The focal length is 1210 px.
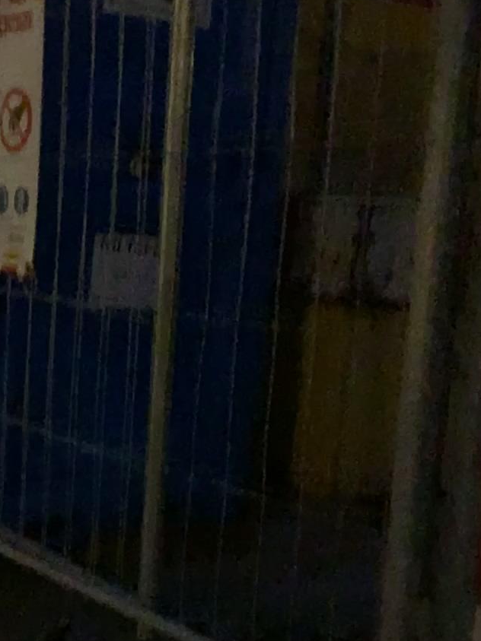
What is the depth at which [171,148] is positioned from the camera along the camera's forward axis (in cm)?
233

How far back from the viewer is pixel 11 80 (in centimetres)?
272

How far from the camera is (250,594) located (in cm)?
300

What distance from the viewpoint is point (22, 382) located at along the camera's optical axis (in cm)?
307

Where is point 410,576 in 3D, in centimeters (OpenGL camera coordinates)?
(24, -37, -176)

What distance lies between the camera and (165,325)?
234 centimetres

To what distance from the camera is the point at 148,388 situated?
2.32m

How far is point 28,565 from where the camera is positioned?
2.75 m

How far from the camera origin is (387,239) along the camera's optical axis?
418 centimetres

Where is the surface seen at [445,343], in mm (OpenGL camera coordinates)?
(286, -33, -1740)

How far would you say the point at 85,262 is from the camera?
8.38 feet
